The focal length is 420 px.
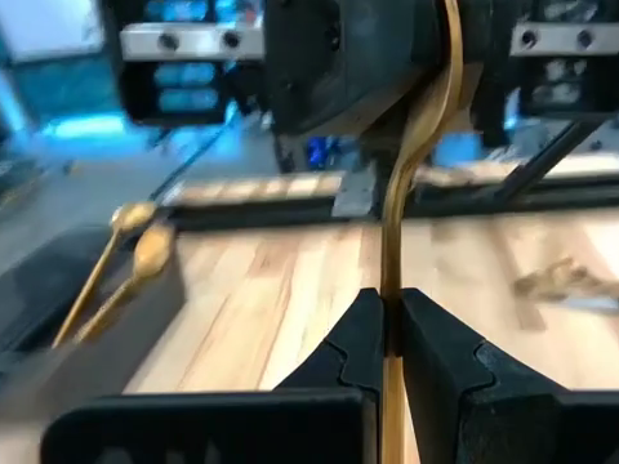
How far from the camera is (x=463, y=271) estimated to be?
428 millimetres

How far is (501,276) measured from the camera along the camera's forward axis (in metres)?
0.408

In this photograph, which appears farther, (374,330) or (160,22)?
(160,22)

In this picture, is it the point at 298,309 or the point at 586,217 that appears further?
the point at 586,217

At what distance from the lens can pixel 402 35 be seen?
75mm

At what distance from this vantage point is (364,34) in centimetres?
8.6

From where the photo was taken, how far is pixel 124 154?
4130 mm

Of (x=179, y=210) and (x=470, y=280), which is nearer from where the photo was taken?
(x=470, y=280)

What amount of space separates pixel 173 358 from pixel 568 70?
37.6 cm

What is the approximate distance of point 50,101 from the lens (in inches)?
172.83

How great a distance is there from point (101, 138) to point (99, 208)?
1755 mm

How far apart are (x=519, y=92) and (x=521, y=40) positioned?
0.060 feet

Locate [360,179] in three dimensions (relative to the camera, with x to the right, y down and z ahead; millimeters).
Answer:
(77, -77, 619)

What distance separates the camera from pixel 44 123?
174.87 inches

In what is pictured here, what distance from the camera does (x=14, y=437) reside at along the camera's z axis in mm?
350

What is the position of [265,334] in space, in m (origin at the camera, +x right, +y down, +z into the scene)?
(-0.041, 0.097, 0.401)

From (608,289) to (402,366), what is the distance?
37.7cm

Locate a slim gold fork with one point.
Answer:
(404, 193)
